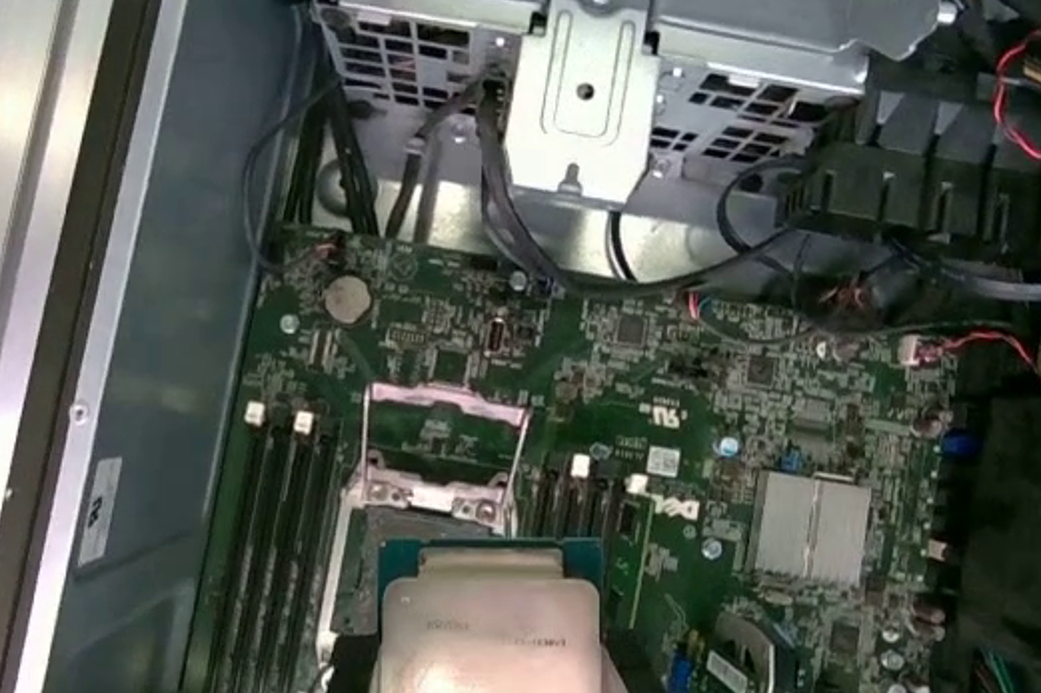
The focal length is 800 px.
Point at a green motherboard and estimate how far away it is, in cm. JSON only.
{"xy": [750, 456], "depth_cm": 33.8}
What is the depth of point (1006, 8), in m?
0.260
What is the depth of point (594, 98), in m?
0.267
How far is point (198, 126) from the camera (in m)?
0.247
